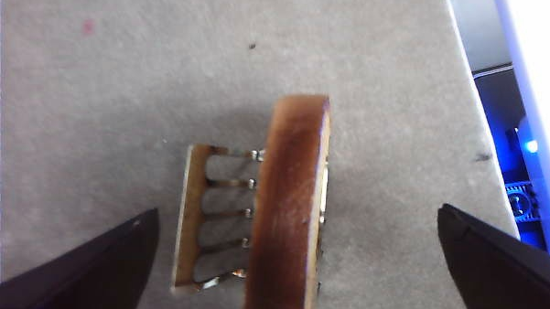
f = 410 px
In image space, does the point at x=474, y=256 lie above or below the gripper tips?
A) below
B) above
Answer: A) below
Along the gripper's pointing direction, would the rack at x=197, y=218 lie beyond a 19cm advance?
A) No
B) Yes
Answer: A) No
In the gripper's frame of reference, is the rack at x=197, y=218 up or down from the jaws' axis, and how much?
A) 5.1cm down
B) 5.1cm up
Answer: A) 5.1cm down
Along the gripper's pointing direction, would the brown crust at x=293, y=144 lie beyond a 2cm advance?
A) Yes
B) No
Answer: B) No
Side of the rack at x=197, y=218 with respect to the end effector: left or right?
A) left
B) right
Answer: A) left
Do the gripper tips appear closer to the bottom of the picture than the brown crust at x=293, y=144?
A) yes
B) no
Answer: A) yes
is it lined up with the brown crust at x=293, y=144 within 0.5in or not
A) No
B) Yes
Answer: A) No
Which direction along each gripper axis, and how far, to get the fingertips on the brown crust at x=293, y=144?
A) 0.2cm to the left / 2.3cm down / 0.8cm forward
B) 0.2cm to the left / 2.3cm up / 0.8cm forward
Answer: B) 0.2cm to the left / 2.3cm up / 0.8cm forward
